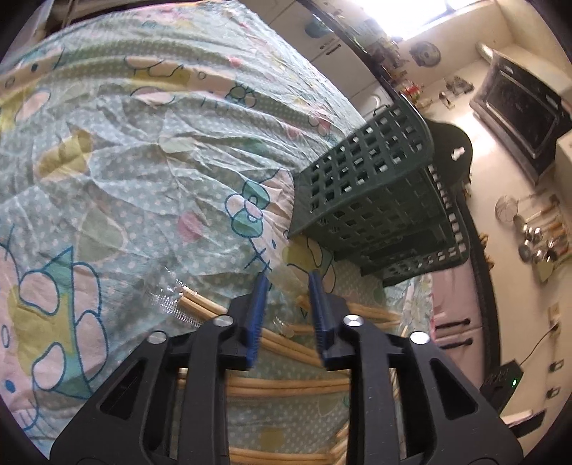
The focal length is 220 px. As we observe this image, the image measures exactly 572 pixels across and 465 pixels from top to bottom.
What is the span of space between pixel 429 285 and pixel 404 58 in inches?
81.86

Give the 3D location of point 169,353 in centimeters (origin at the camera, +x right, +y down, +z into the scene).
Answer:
(-4.0, 4.4, 6.0)

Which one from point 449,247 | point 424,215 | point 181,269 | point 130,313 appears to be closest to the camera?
point 130,313

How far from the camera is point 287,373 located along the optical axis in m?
0.118

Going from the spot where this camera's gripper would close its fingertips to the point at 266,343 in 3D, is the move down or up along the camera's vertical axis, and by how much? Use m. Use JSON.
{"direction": "down", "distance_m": 0.031}

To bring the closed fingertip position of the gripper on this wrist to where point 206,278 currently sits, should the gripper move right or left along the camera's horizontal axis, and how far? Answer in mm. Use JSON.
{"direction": "left", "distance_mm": 41}

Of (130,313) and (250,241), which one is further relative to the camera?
(250,241)

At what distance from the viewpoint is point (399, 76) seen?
4.855 ft

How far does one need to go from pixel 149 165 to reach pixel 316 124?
228mm

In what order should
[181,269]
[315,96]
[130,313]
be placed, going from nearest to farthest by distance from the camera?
[130,313]
[181,269]
[315,96]

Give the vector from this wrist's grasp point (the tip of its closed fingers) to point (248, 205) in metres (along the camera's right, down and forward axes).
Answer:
(-0.024, -0.050, 0.014)

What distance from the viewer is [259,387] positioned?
0.323 feet

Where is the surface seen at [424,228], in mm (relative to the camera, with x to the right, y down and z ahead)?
(104, 0, 142)

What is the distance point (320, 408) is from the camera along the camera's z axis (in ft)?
0.397

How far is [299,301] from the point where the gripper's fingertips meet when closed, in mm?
25

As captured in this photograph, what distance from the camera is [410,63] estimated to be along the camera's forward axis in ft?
4.492

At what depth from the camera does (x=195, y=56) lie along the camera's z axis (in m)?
0.158

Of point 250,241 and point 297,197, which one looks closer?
point 250,241

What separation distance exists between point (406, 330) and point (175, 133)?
0.360 m

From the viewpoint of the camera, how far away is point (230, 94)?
0.578 feet

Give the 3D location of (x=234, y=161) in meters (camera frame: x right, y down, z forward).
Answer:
(-0.037, -0.049, 0.152)

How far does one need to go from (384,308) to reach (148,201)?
0.851 feet

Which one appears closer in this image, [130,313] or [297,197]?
[130,313]

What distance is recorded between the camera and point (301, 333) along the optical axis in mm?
137

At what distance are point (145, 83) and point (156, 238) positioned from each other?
12.2cm

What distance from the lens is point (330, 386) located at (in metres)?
0.130

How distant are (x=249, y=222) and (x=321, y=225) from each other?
0.055 meters
